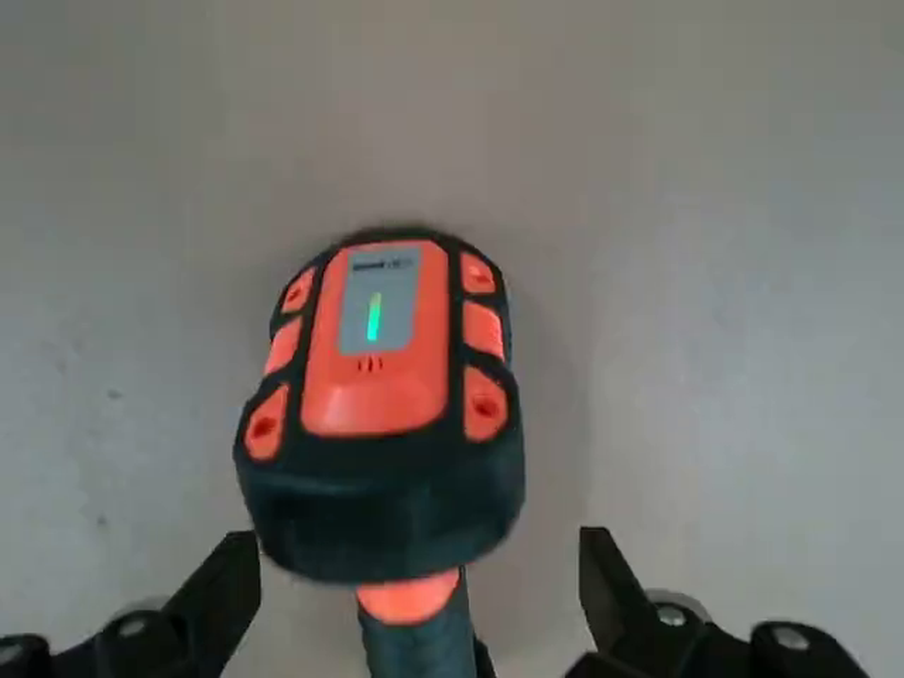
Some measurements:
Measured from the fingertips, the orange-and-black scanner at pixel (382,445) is 2.1in away.
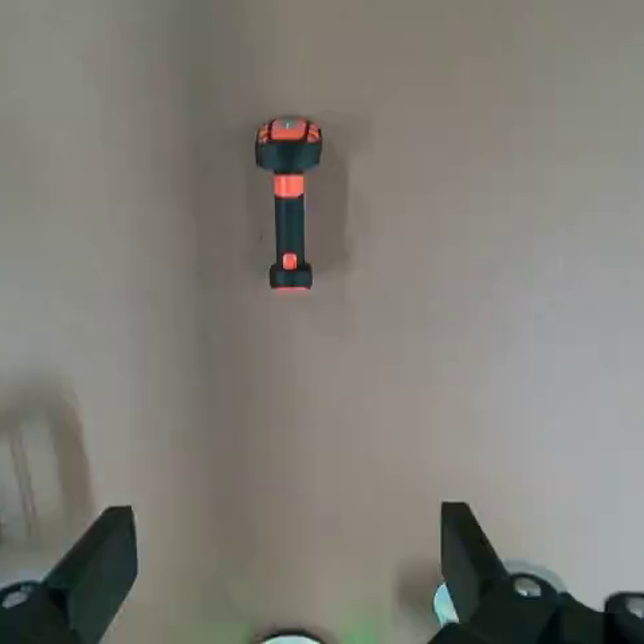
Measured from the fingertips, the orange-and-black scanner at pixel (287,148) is 17.2in away.
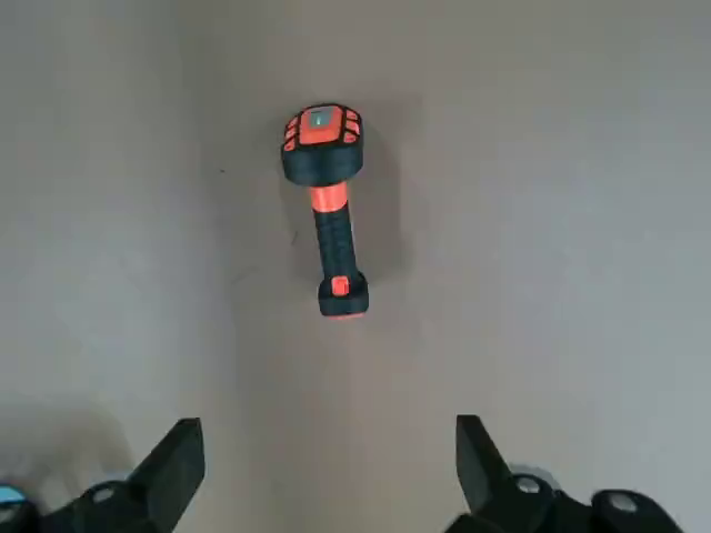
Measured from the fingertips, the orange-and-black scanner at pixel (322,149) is 9.3in away.
